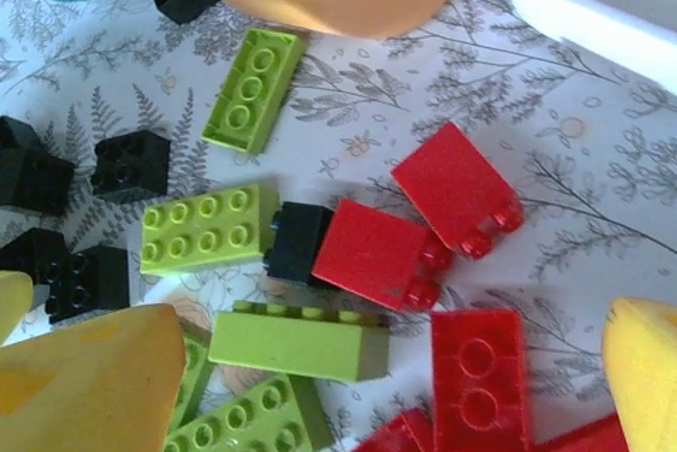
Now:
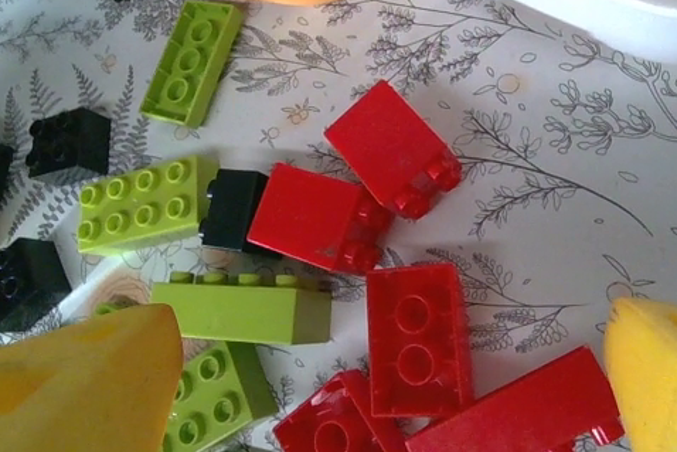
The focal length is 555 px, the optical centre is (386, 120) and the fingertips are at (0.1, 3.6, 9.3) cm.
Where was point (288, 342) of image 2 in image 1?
[352, 379]
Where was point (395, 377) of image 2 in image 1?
[458, 420]
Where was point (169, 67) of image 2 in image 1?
[230, 93]
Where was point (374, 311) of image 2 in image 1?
[438, 353]
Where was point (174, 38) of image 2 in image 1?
[236, 65]
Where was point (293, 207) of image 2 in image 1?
[359, 245]
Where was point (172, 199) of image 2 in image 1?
[235, 227]
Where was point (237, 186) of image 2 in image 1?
[303, 220]
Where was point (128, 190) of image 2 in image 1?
[191, 215]
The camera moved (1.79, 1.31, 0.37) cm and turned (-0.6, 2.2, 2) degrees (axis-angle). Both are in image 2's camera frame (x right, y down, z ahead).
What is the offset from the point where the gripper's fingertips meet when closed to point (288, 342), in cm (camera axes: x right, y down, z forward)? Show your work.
In image 1: (352, 379)
Lens distortion: small
Without the rotation = (352, 379) rotated by (0.6, -2.2, -2) degrees = (340, 374)
Parallax in x = 340 - 288 = 52 px
Pixels from centre = 340 - 386 = -46 px
Depth = (focal length * move right - pixels from centre * move ahead) / parallax = (555 * 1.79 - (-46) * 0.37) / 52 = (993.45 - (-17.02)) / 52 = 1010.47 / 52 = 19.4 cm
Right of the camera = (x - centre x) * depth / focal length = (288 - 386) * 19.4 / 555 = -3.4 cm
Down from the camera = (y - centre y) * depth / focal length = (342 - 120) * 19.4 / 555 = 7.8 cm
Offset = (right, down, depth) - fingertips = (-3.4, 7.8, 19.4) - (0.1, 3.6, 9.3) = (-3.5, 4.2, 10.1) cm
Is that point where the fingertips would close? no
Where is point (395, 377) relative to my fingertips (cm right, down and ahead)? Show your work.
In image 1: (458, 420)
Lens distortion: small
Without the rotation = (458, 420) rotated by (0.6, -2.2, -2) degrees = (446, 409)
Parallax in x = 446 - 395 = 51 px
Pixels from centre = 446 - 386 = 60 px
Depth = (focal length * move right - pixels from centre * move ahead) / parallax = (555 * 1.79 - 60 * 0.37) / 51 = (993.45 - 22.2) / 51 = 971.25 / 51 = 19.0 cm
Right of the camera = (x - centre x) * depth / focal length = (395 - 386) * 19.0 / 555 = 0.3 cm
Down from the camera = (y - centre y) * depth / focal length = (377 - 120) * 19.0 / 555 = 8.8 cm
Offset = (right, down, depth) - fingertips = (0.3, 8.8, 19.0) - (0.1, 3.6, 9.3) = (0.2, 5.2, 9.7) cm
Is that point where the fingertips would close? no
